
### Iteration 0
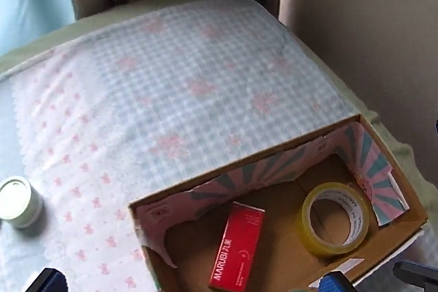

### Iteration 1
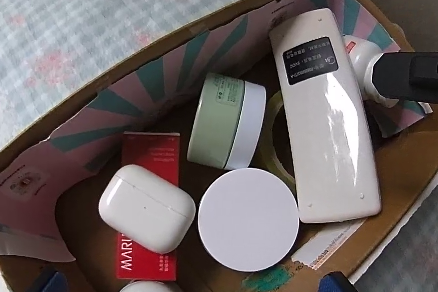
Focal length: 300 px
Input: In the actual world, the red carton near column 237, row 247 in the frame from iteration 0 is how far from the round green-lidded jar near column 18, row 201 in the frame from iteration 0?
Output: Around 306 millimetres.
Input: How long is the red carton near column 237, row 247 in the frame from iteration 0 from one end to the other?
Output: 104 millimetres end to end.
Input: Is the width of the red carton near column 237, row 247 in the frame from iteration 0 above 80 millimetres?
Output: no
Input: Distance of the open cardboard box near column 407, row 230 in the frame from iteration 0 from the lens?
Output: 288 millimetres from the camera.
